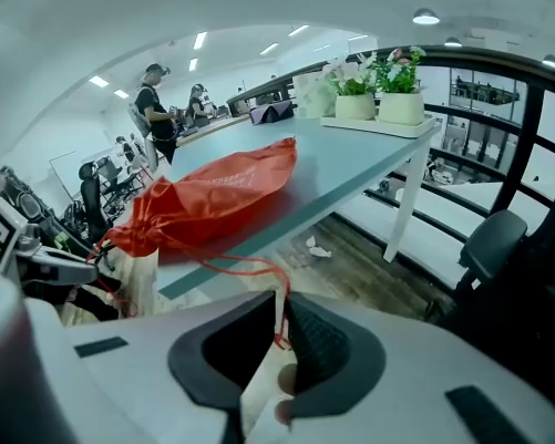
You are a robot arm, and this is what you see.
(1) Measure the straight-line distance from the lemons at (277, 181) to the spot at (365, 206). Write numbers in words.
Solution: not in the image
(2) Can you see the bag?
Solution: yes
